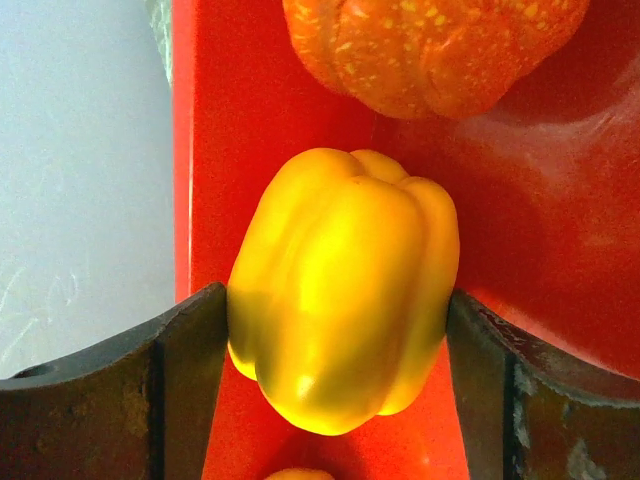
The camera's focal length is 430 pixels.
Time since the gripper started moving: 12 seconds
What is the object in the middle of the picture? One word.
Pepper
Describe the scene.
A shiny yellow bell pepper sits between two dark gripper fingers over a red surface. A bumpy orange object is above it, and part of another orange object shows at the bottom edge. A plain grey surface is visible on the left.
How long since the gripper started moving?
The gripper started moving 12 seconds ago.
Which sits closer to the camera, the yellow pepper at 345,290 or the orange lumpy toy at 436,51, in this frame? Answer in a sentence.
Of the yellow pepper at 345,290 and the orange lumpy toy at 436,51, the shallower in depth is the orange lumpy toy.
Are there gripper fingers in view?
Yes, on both sides.
